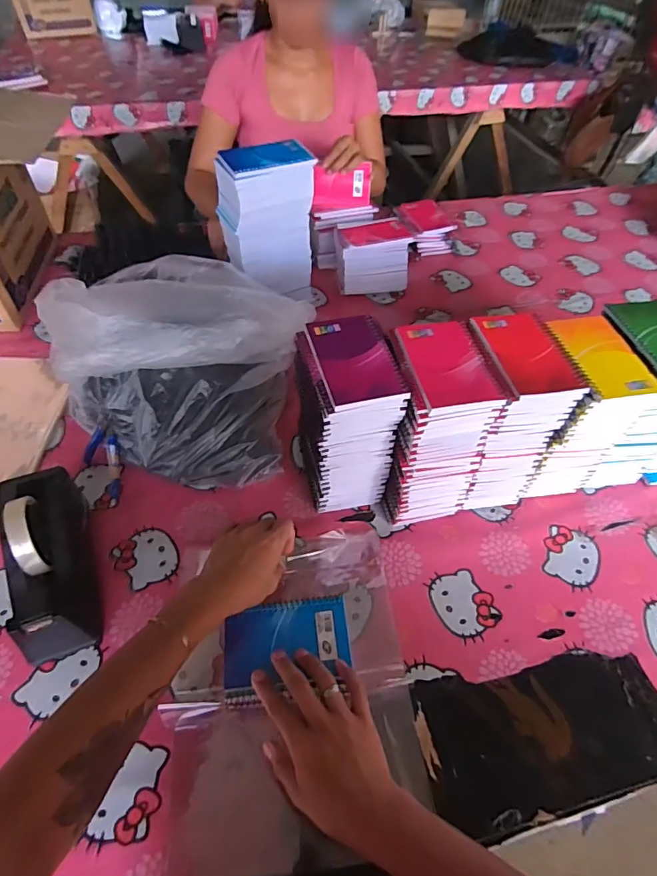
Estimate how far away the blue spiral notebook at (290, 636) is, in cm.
51.2
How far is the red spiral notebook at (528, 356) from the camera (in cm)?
53.6
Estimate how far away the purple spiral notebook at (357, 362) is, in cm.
51.9
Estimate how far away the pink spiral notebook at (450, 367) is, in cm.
51.7
